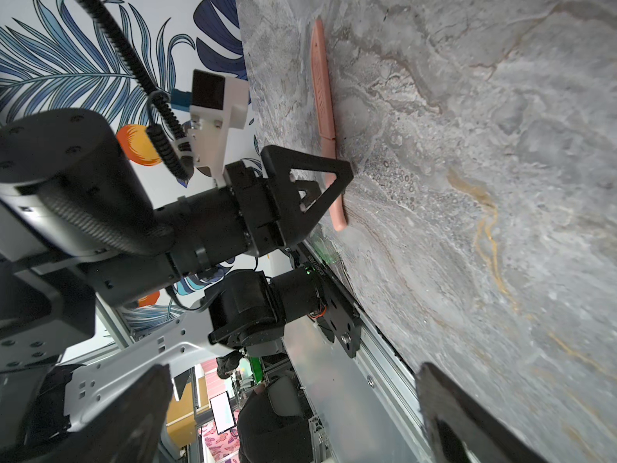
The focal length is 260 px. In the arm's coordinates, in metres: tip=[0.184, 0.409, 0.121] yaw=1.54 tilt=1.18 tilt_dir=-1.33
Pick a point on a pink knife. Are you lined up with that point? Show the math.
Pink knife: at (320, 75)
Spot straight below the gripper: (511, 277)
Error right in the image ≈ -0.190 m
Error up in the image ≈ 0.045 m
Image right, in the arm's axes = (cos(yaw), sin(yaw)) = (cos(1.54), sin(1.54)) = (0.031, 1.000)
Image up, in the arm's axes = (-sin(yaw), cos(yaw)) = (-1.000, 0.031)
Move = error right × image right + error up × image up = -0.190 × (0.031, 1.000) + 0.045 × (-1.000, 0.031) = (-0.051, -0.189) m
Goal = tip + move = (0.184, 0.409) + (-0.051, -0.189) = (0.133, 0.220) m
Length of the move = √((-0.051)² + (-0.189)²) = 0.196 m
Lined up (within 0.02 m)? 0.196 ≥ 0.02, so no
